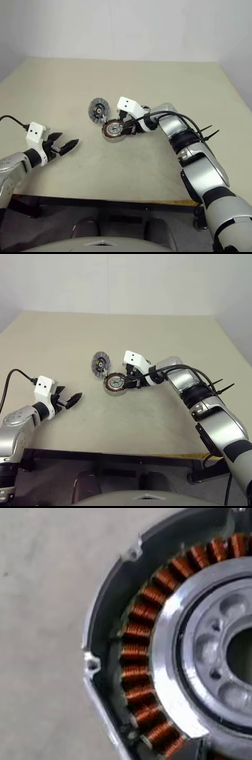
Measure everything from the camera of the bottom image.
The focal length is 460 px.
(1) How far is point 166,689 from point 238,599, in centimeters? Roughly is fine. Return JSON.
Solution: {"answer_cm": 3}
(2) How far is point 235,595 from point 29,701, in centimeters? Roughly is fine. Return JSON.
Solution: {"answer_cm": 7}
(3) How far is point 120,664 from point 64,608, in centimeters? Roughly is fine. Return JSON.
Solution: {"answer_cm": 4}
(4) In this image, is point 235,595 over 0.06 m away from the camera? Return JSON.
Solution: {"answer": true}
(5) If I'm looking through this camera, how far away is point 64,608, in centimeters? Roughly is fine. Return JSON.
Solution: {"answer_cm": 15}
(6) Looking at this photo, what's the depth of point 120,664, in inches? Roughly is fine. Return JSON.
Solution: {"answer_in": 5}
